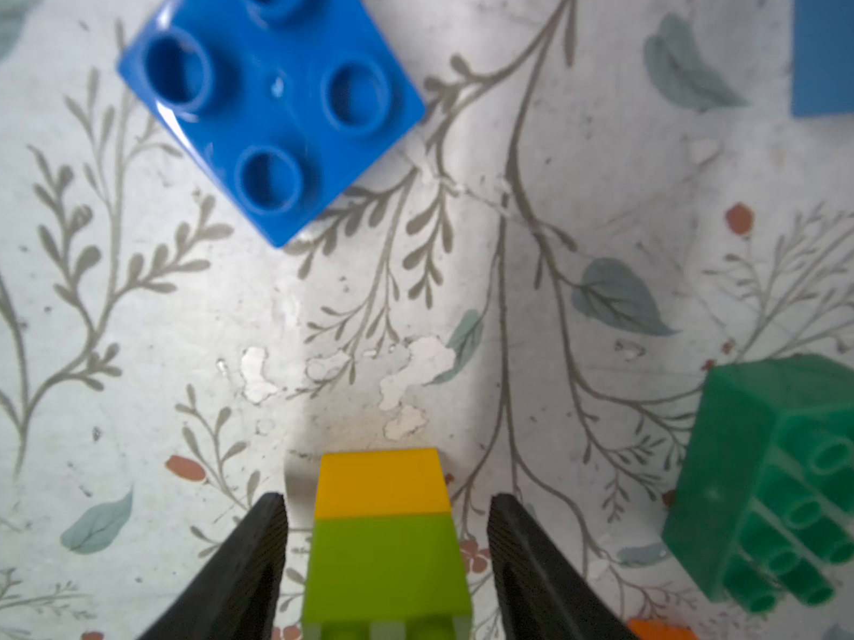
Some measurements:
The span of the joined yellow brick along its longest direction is 3 centimeters.
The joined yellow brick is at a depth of 9 centimeters.
